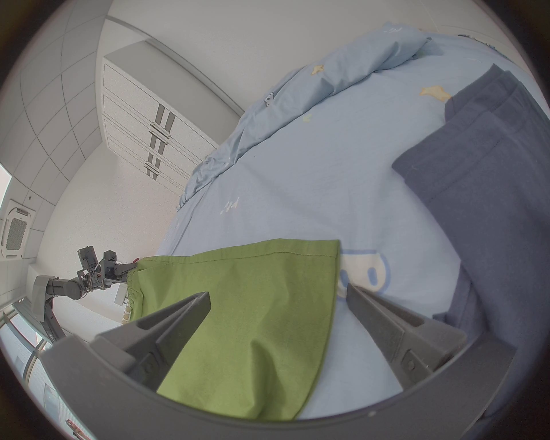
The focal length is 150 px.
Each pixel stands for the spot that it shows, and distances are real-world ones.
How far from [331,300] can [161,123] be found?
161.4 cm

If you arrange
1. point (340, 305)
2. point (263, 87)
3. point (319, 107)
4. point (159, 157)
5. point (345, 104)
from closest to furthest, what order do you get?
point (340, 305), point (345, 104), point (319, 107), point (263, 87), point (159, 157)

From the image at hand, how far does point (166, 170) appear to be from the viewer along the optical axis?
1.55 metres

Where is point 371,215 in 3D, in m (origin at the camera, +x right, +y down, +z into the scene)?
(0.064, -0.003, 0.087)

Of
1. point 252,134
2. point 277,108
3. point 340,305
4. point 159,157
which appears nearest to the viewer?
point 340,305

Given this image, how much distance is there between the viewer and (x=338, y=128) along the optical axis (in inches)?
6.42

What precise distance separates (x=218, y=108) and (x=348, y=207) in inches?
61.56

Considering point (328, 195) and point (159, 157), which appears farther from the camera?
point (159, 157)

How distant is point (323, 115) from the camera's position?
0.705 feet

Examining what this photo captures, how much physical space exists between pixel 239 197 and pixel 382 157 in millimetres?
218

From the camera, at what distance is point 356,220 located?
0.305 ft

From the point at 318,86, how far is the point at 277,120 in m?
0.13

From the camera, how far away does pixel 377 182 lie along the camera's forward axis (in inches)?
3.71

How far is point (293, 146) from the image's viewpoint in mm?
222

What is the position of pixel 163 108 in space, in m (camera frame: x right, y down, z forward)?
(-0.874, -0.883, 0.833)

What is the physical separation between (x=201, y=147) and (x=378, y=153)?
1410 millimetres

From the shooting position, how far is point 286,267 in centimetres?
11.0

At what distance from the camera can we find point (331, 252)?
93 mm

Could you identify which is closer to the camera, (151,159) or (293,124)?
(293,124)

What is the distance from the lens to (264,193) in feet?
0.66

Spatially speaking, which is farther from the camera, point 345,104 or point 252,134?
point 252,134

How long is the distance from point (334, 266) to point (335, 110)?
0.790 feet

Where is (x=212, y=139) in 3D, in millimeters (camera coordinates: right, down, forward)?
(-500, -658, 1066)
